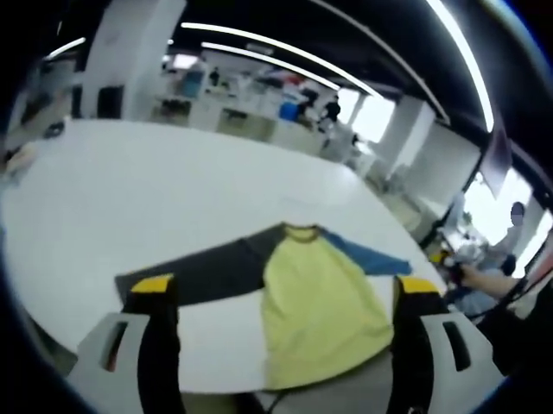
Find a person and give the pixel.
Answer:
(492,288)

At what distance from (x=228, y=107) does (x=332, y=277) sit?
2315 mm

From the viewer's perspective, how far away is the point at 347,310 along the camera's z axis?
364 millimetres

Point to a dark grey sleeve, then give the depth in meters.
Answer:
(207, 272), 0.337 meters

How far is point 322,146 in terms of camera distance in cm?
269.7

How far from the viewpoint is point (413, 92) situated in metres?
3.12

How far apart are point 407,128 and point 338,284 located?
452.7cm

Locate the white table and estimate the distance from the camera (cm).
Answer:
(173, 190), 48.7 cm

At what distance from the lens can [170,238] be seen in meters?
0.36

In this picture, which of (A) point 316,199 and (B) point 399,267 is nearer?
(B) point 399,267

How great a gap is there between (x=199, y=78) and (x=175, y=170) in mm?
1880

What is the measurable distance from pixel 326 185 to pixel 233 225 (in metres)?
0.60

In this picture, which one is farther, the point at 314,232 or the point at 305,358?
the point at 314,232

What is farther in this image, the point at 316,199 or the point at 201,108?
the point at 201,108

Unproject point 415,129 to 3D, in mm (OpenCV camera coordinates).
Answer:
(3097, -1699, 3282)

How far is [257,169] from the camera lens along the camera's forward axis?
798 millimetres

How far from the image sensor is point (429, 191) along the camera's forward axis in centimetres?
346.8

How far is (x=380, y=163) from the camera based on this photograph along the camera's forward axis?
12.198 feet

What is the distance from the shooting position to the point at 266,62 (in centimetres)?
449.5

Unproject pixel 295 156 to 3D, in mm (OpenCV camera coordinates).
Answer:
(69, -284, 1132)

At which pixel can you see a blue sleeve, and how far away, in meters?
(371, 254), 0.583 meters
